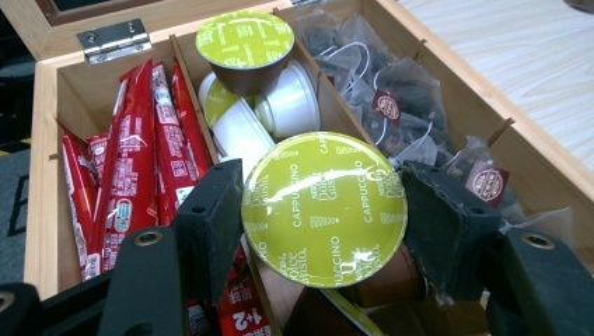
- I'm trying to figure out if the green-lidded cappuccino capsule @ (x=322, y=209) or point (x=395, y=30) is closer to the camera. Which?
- It looks like the green-lidded cappuccino capsule @ (x=322, y=209) is nearer.
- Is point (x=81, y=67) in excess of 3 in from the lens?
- yes
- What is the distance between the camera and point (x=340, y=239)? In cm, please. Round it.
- Maybe 8 cm.
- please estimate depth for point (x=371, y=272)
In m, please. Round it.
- 0.08 m.
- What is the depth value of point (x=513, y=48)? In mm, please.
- 295 mm, roughly.
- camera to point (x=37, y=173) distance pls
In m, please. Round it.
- About 0.14 m.
